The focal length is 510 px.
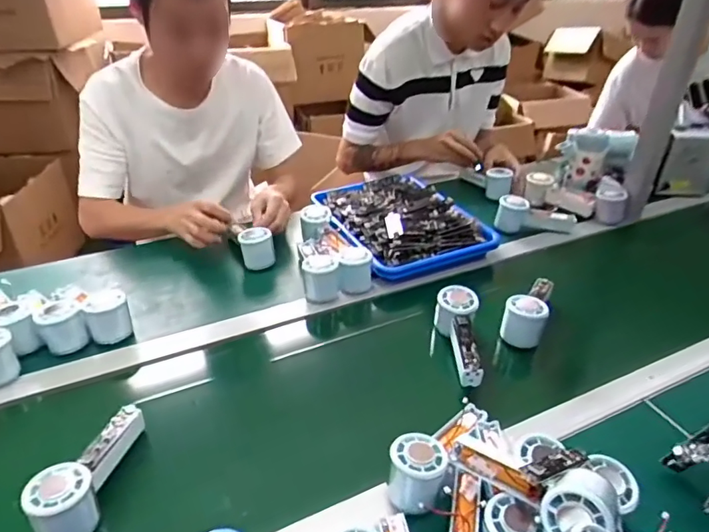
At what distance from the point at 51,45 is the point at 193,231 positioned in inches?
70.57

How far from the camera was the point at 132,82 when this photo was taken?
1.008m

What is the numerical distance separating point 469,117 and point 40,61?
1841mm

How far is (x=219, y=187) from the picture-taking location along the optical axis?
1.182 meters

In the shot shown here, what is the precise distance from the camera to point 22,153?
244.3cm

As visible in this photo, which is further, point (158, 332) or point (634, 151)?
point (634, 151)

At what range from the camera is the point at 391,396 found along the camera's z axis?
1.351 m

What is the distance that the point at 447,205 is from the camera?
100.3 cm

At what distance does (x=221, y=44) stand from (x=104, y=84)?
25.6 cm

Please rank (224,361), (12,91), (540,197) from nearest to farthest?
(540,197)
(224,361)
(12,91)

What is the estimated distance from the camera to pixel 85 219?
102.0 centimetres

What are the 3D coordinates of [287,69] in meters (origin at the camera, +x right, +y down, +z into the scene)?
(-0.361, -1.062, 2.763)

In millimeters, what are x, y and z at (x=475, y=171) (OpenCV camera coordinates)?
(276, -215, 1162)

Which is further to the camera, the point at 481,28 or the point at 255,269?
the point at 481,28

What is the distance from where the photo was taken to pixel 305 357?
56.98 inches

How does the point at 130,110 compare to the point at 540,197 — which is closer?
the point at 130,110

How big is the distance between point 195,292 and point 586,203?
79.2cm

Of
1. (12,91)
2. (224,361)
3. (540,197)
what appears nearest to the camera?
(540,197)

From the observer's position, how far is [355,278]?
0.843 metres

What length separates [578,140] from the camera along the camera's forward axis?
1172 mm

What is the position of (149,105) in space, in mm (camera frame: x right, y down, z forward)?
(-406, -318, 1013)

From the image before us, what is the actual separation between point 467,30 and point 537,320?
2.434ft

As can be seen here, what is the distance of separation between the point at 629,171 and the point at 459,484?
80.8 cm
